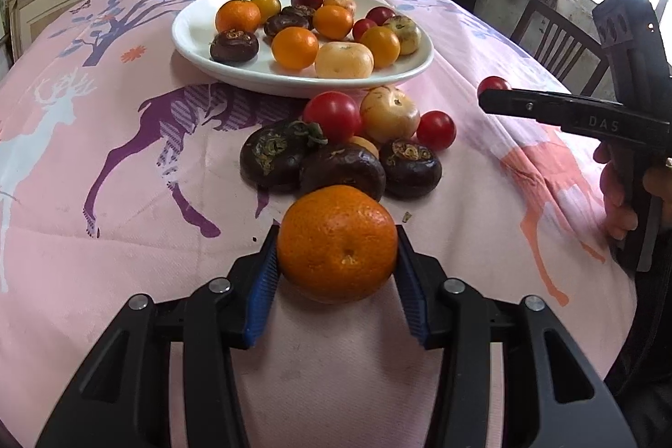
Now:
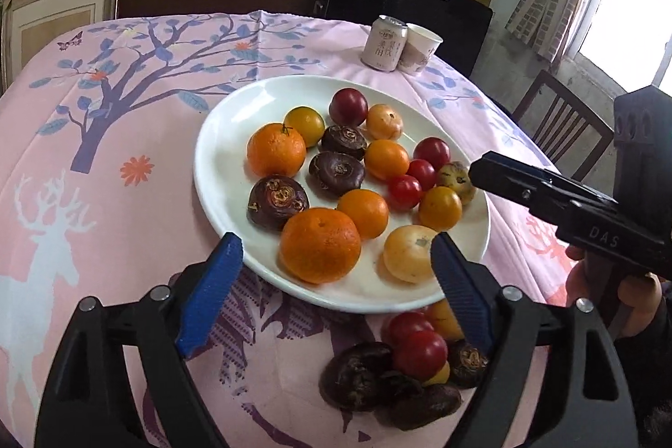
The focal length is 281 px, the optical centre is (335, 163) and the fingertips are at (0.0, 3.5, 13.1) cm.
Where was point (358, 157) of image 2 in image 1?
[306, 18]
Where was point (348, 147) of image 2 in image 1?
[300, 14]
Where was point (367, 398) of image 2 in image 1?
[279, 168]
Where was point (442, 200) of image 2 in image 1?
[378, 34]
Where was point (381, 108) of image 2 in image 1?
out of view
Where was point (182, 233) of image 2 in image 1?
[160, 77]
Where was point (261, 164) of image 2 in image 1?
[222, 23]
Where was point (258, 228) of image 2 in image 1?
[217, 57]
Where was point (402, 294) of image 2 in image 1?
[323, 81]
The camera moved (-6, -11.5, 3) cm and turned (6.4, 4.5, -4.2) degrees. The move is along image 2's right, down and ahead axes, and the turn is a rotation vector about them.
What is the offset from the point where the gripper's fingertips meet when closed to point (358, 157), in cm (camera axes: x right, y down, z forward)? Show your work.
Same point in image 1: (306, 18)
Lens distortion: too large to triangulate
Depth ≈ 24.8 cm
Right of the camera = (x - centre x) * depth / focal length = (358 - 335) * 24.8 / 281 = 2.0 cm
Down from the camera = (y - centre y) * depth / focal length = (157 - 163) * 24.8 / 281 = -0.5 cm
Offset = (right, down, depth) - fingertips = (2.0, -0.5, 24.8) - (0.0, 3.5, 13.1) = (2.0, -4.0, 11.7) cm
Is that point where the fingertips would close? no
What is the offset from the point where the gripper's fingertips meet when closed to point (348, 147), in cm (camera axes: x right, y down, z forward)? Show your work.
Same point in image 1: (300, 14)
Lens distortion: too large to triangulate
Depth ≈ 24.4 cm
Right of the camera = (x - centre x) * depth / focal length = (348 - 335) * 24.4 / 281 = 1.1 cm
Down from the camera = (y - centre y) * depth / focal length = (147 - 163) * 24.4 / 281 = -1.4 cm
Offset = (right, down, depth) - fingertips = (1.1, -1.4, 24.4) - (0.0, 3.5, 13.1) = (1.1, -4.9, 11.3) cm
Is that point where the fingertips would close? no
